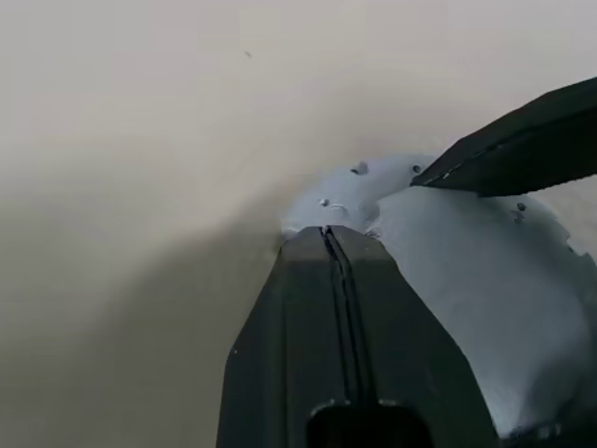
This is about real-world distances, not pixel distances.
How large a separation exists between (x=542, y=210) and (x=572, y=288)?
0.089 ft

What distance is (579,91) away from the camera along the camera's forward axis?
0.419 ft

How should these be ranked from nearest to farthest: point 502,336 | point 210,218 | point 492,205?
point 502,336, point 492,205, point 210,218

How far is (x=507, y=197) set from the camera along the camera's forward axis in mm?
146

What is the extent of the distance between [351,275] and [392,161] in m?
0.078

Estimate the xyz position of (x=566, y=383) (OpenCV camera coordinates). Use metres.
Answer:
(0.057, 0.034, 0.112)

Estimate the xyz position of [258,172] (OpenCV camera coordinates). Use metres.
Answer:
(-0.014, -0.018, 0.179)

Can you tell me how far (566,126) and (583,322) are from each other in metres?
0.048

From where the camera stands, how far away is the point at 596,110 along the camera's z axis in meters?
0.126

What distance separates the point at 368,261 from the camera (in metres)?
0.075

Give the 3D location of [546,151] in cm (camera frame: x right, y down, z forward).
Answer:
(6.5, -1.9, 13.6)

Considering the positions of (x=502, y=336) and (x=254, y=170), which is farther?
(x=254, y=170)

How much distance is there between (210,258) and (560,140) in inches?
3.99

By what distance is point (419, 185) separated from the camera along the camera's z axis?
0.452 ft

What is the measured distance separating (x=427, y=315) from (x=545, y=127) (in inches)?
3.30

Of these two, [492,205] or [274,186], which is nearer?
[492,205]

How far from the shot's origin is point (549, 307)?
122 millimetres

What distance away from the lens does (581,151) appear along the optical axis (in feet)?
0.451

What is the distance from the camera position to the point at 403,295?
70mm

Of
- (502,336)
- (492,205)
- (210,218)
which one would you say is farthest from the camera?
(210,218)

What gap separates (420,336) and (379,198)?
72 mm

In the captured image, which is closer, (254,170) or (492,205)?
(492,205)

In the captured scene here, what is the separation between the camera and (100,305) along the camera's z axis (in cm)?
13.7
